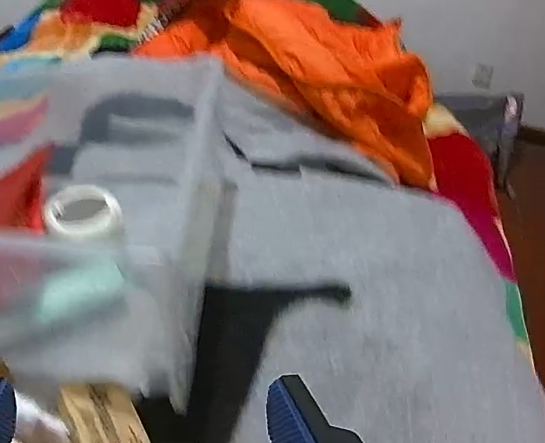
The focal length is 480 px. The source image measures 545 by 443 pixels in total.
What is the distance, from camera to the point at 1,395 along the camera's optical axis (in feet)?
0.29

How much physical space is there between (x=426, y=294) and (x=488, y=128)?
1550 millimetres

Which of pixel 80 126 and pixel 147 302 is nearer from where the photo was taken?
pixel 147 302

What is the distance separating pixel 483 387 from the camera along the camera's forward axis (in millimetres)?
187

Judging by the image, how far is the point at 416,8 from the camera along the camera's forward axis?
65.31 inches

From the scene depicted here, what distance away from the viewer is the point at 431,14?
167.1cm

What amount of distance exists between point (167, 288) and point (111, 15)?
808 mm

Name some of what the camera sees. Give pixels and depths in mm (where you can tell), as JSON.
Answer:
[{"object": "small wooden block", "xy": [108, 430], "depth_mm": 139}, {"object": "crumpled orange quilt", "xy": [334, 76], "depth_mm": 489}, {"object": "white tape ring", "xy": [85, 212]}]

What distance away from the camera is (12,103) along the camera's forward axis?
25.4 centimetres

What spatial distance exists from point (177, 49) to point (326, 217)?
1.201ft

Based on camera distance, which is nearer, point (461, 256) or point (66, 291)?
point (66, 291)

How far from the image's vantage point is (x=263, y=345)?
19.1 centimetres

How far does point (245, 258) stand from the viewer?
232 mm

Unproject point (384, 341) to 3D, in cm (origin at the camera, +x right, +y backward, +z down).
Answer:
(4.9, -19.8, 4.9)

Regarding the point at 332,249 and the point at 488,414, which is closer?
the point at 488,414

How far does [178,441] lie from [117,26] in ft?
2.61

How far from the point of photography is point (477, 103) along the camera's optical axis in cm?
159.9

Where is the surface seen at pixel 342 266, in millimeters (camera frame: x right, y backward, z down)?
(34, -230, 21)
